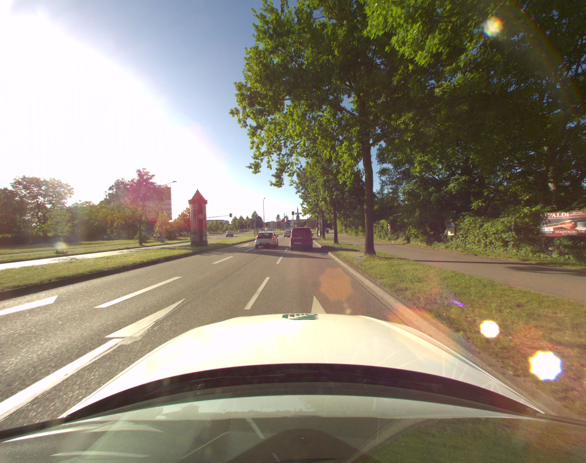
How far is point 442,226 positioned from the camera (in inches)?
591

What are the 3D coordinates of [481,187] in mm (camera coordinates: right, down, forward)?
(10282, -2330, 12247)

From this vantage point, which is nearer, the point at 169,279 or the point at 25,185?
the point at 169,279

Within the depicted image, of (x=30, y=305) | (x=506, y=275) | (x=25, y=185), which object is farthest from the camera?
(x=25, y=185)

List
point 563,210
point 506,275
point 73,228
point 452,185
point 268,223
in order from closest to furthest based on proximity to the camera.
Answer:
point 506,275 → point 563,210 → point 452,185 → point 73,228 → point 268,223

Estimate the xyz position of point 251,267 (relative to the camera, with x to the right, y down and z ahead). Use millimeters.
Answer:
(-1939, 1561, 9364)

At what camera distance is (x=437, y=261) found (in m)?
8.88

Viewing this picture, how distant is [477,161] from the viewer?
6436 millimetres

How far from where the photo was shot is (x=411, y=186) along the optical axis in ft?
44.3

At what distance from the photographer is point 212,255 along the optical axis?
47.4 ft

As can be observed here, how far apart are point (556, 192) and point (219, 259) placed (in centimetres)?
1518

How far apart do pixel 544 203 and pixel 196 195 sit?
75.1 feet

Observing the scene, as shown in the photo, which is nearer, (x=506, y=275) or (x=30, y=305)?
(x=30, y=305)

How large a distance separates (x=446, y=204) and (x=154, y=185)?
35.8m

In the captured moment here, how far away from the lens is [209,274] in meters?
7.94

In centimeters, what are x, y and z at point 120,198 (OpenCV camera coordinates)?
(-2430, -430, 3014)

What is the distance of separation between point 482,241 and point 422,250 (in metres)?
2.87

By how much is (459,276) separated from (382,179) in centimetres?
1191

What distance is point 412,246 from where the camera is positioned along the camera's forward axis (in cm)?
1509

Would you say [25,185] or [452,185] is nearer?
[452,185]

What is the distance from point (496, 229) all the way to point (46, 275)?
16794 mm

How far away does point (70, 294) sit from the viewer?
557 cm

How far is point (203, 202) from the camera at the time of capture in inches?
804
